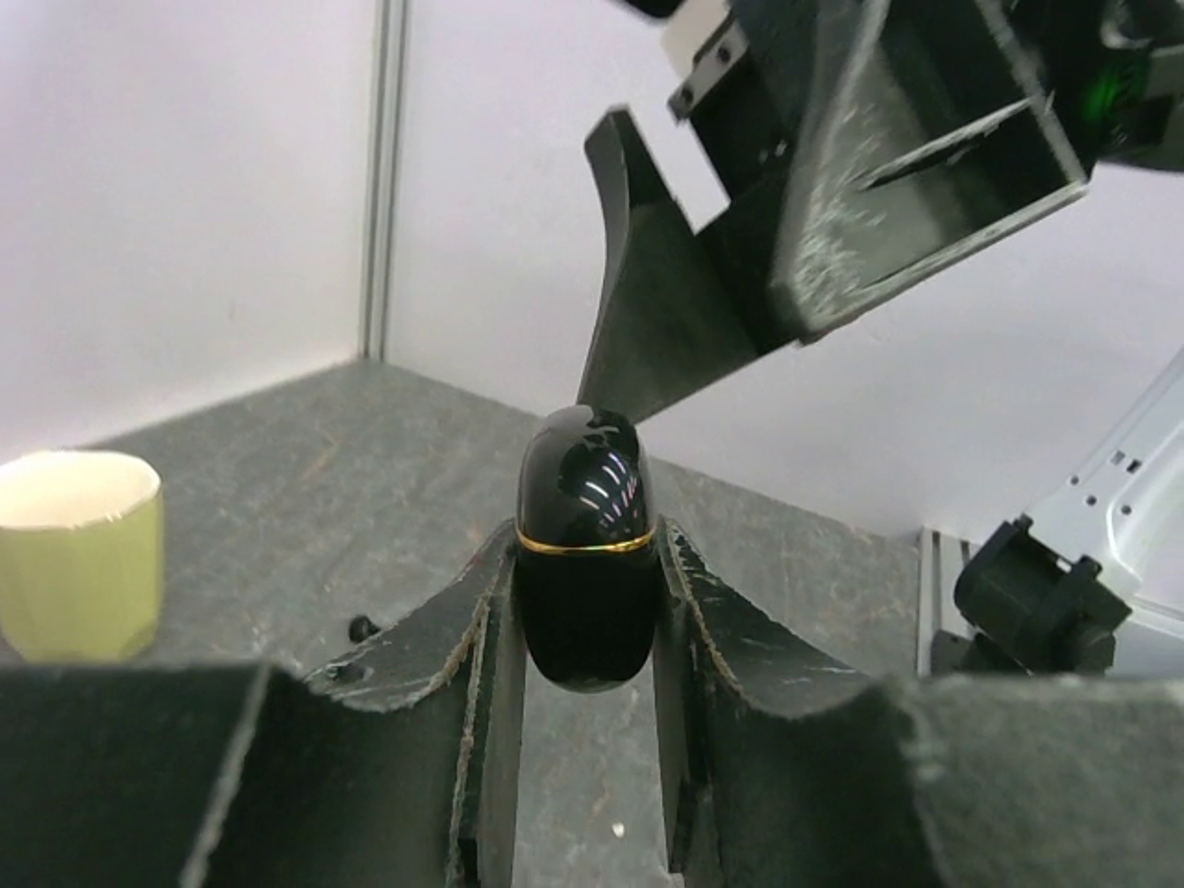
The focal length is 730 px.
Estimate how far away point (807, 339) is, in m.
0.138
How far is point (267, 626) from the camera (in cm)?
47.5
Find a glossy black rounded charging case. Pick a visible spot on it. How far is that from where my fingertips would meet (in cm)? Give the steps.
Where the fingertips would meet: pixel (594, 538), depth ≈ 14.9 cm
Glossy black rounded charging case: pixel (585, 568), depth ≈ 10.7 cm
Forward = object depth − fingertip depth = 10.7 − 14.9 = -4.2 cm
Right of the fingertips ≈ -0.1 cm
Down from the fingertips ≈ -0.1 cm
Total distance = √(forward² + right² + down²) = √((-4.2)² + (-0.1)² + (-0.1)²) = 4.2 cm
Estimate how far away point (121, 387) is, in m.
0.680
